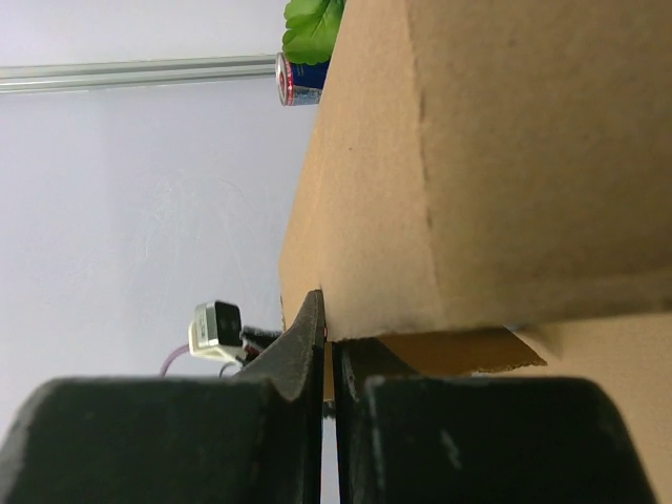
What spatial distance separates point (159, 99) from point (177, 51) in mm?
88

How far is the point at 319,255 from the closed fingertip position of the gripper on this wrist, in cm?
1.7

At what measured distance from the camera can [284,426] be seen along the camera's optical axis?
0.147 feet

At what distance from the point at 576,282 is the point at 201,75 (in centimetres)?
80.1

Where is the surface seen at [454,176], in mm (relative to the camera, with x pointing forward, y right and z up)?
(65, 19, 12)

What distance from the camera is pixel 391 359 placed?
88 mm

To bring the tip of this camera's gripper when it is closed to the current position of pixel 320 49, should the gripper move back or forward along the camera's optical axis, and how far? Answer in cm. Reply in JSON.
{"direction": "forward", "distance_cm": 24.7}

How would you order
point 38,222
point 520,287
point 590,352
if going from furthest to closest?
point 38,222, point 590,352, point 520,287

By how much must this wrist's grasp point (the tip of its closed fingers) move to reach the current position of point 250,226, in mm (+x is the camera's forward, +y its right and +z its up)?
(578, -146, 65)

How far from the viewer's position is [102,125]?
70.1 cm

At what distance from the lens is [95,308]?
2.150 feet

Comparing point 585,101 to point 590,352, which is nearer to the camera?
point 585,101

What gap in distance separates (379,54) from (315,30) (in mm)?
346

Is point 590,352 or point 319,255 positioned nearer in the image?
point 319,255

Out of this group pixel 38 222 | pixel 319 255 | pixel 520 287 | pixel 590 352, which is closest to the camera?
pixel 520 287

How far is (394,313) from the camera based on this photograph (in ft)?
0.266

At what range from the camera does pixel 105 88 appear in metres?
0.710

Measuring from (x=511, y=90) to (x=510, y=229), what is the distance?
0.022 meters

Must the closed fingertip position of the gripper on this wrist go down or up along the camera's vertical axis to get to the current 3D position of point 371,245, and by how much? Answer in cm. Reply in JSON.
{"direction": "up", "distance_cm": 2.0}

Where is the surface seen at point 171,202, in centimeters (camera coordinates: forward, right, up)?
(70.6, -28.0, 8.7)

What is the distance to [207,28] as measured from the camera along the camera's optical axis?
65.6 cm

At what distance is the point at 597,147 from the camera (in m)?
0.062

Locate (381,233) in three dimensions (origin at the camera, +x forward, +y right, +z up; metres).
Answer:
(0.088, 0.010, 0.004)

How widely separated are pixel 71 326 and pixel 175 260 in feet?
0.612

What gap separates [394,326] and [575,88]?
0.167 ft

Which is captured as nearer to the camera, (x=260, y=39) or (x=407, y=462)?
(x=407, y=462)

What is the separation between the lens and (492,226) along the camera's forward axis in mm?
62
